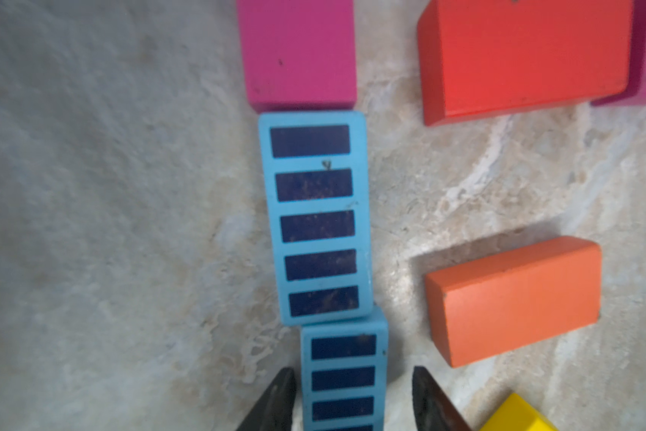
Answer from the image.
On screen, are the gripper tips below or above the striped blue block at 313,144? Below.
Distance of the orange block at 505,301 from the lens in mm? 88 millimetres.
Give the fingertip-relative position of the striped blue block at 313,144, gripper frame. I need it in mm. Left by 11 millimetres / up by 76 millimetres / forward by 10 millimetres.
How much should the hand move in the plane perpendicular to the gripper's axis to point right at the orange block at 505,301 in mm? Right by 52 millimetres / up by 29 millimetres.
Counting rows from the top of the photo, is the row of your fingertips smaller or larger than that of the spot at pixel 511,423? Smaller.
